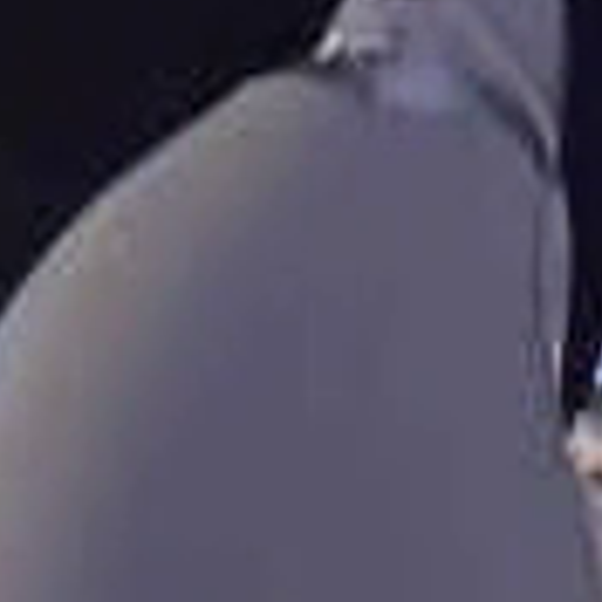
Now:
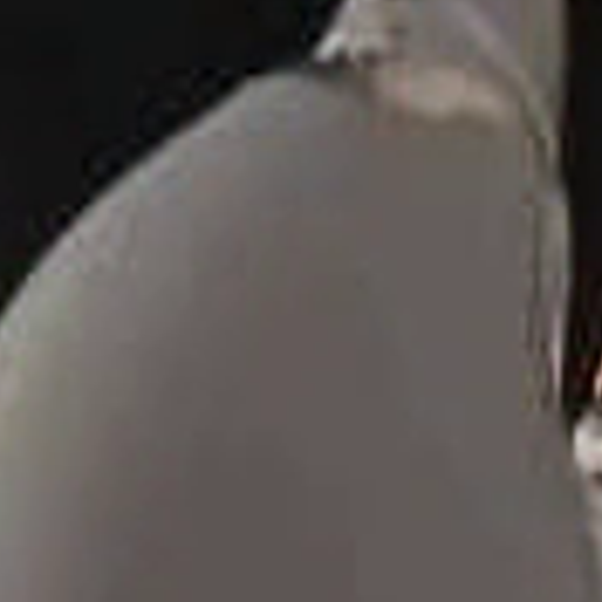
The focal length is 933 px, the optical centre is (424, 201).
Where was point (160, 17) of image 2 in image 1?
[213, 64]
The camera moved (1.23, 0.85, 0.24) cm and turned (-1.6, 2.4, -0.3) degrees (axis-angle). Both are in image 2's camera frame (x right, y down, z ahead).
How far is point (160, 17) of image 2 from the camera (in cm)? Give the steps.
In image 1: (213, 64)
Lens distortion: too large to triangulate
Depth by eye ~ 76.3 cm
